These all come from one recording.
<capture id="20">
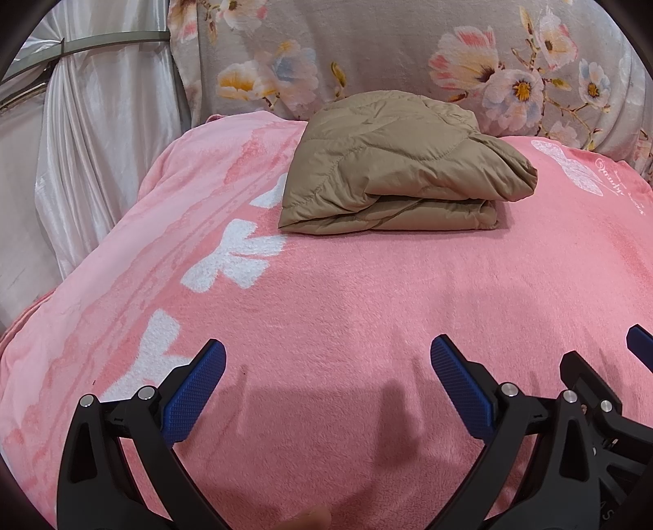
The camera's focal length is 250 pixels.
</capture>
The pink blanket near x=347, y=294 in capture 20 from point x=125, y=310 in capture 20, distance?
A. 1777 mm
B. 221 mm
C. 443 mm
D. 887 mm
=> B
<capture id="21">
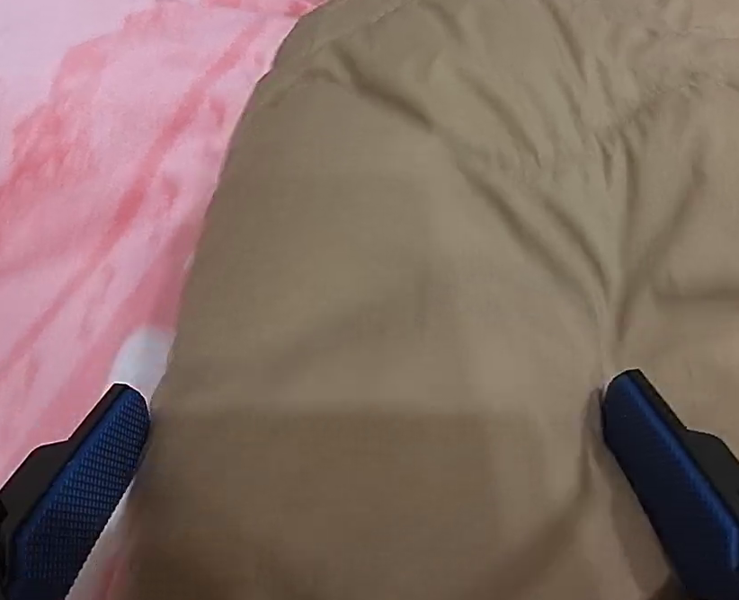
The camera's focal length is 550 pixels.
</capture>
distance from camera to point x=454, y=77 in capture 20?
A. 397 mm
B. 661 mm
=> A
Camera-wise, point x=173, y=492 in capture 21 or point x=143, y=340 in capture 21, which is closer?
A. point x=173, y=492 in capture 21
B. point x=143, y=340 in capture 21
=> A
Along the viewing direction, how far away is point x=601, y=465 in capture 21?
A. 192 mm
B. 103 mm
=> B
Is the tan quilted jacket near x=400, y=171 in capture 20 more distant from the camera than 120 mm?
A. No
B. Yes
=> B
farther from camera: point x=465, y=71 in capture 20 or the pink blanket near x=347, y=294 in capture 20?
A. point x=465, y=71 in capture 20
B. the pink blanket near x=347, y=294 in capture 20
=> A
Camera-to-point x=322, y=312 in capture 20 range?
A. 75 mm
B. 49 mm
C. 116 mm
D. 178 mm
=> D
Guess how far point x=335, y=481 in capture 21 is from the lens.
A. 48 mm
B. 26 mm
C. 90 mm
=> C
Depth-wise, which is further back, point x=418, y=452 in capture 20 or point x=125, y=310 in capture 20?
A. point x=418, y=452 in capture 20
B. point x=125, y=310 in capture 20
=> B
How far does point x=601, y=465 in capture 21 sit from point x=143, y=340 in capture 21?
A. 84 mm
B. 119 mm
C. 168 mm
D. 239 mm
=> C
